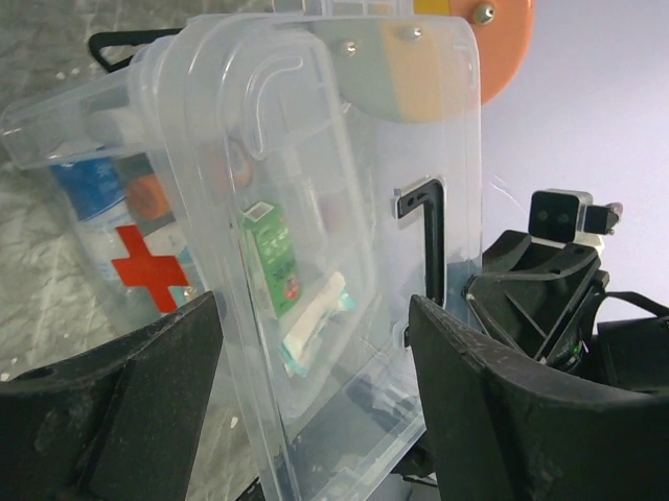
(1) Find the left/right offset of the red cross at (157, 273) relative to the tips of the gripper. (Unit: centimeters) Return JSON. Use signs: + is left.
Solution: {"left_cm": 9.9}
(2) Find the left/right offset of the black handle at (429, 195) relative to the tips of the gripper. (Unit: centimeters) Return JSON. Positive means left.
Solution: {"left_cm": -4.3}
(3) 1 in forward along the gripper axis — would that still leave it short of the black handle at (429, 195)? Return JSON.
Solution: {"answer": true}
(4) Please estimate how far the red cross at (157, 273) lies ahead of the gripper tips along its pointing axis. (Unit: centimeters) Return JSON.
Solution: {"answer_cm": 5.3}
